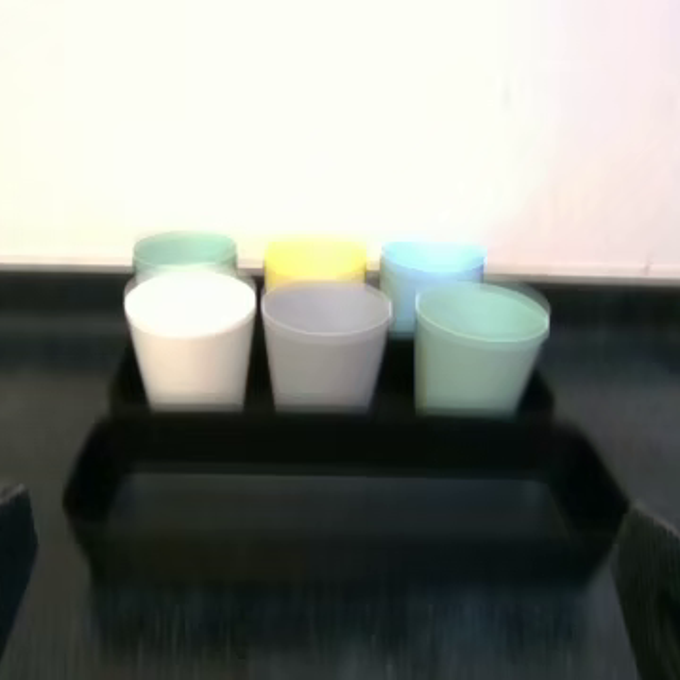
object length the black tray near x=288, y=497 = 26 centimeters.
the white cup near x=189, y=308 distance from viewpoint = 37 centimeters.
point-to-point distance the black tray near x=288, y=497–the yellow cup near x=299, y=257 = 17 centimeters.
